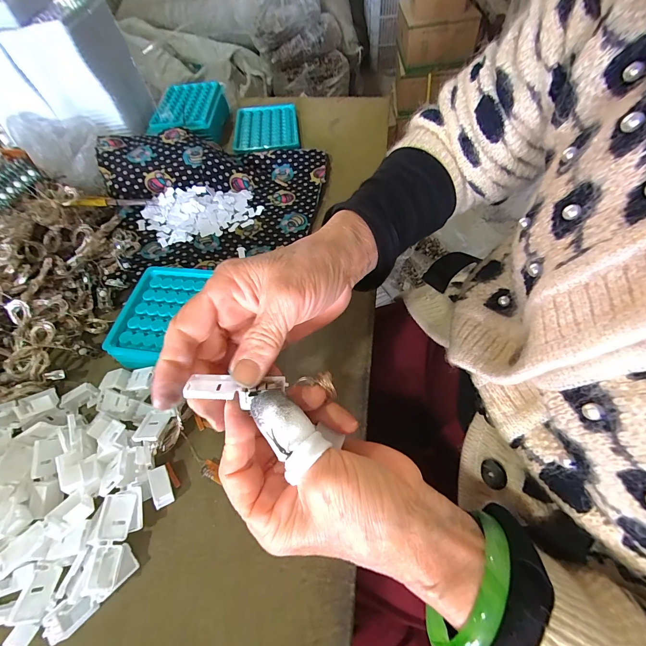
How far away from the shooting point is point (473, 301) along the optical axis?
25.4 centimetres

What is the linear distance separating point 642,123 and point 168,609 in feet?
1.203

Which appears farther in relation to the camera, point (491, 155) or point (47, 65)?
point (47, 65)

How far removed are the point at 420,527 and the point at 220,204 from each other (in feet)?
1.316

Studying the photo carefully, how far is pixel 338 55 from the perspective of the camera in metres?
1.416

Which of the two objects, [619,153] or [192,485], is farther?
[192,485]

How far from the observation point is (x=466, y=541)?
0.561 ft

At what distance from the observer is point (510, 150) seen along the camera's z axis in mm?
254

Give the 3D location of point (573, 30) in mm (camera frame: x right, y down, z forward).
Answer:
(141, -164, 182)

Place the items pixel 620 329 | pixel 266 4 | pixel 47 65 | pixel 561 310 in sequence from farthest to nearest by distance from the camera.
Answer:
pixel 266 4
pixel 47 65
pixel 561 310
pixel 620 329

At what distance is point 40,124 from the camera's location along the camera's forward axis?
1.455ft

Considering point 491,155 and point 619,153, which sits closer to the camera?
point 619,153

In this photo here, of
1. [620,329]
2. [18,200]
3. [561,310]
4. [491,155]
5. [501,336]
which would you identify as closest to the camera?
[620,329]

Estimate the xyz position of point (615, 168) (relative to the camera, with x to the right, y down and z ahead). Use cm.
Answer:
(13.7, -7.2, 15.2)

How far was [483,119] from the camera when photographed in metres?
0.252

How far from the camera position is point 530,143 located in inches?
9.79

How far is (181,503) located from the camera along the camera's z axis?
0.242 m

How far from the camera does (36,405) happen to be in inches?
10.20

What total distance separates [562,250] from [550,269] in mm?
11

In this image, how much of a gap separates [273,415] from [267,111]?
548 millimetres

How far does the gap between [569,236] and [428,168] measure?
0.144 meters

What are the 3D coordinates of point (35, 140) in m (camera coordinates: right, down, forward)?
(-0.379, -0.242, 0.429)

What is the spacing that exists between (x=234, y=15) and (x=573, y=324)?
2.012m
